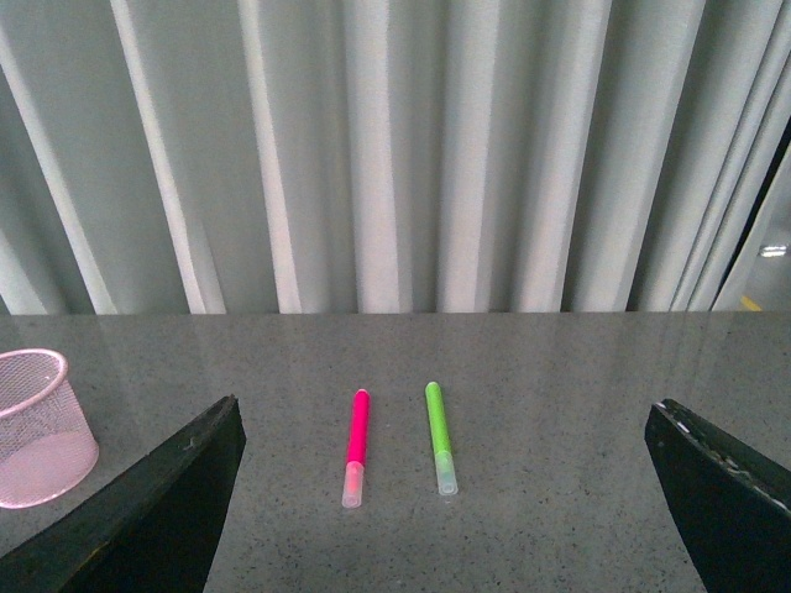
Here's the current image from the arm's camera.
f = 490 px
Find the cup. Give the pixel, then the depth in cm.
40,426, 36.7 cm
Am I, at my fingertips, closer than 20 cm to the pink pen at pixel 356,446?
no
